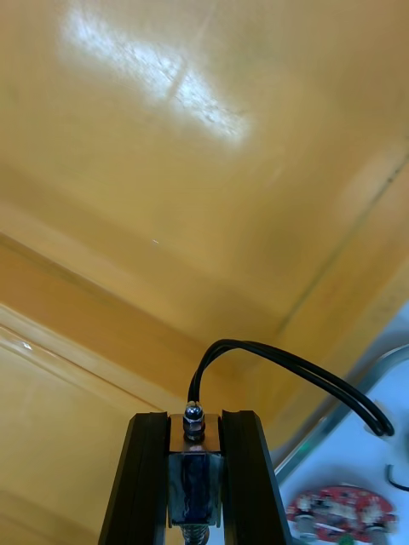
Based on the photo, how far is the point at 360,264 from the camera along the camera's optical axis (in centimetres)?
20.6

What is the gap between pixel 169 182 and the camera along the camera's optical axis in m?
0.234

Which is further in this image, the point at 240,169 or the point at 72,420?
the point at 72,420

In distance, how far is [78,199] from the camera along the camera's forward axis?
245 mm

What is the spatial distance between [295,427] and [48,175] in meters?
0.239

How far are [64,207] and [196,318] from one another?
130 millimetres

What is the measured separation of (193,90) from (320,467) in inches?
12.63

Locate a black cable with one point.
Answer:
[289, 364]

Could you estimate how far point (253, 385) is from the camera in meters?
0.250

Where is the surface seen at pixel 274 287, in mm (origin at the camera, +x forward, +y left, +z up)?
(249, -58, -17)

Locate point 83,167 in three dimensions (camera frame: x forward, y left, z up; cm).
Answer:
(23.7, 8.0, 6.9)

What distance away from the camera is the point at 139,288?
0.262 metres

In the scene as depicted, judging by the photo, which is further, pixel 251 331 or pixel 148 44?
pixel 251 331

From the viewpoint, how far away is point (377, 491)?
294 mm

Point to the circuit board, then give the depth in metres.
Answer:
(342, 509), 0.287 metres

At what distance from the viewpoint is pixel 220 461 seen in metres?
0.086

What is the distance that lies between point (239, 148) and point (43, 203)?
14.8 centimetres

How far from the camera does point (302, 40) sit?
199 millimetres

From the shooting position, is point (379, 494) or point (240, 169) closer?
point (240, 169)
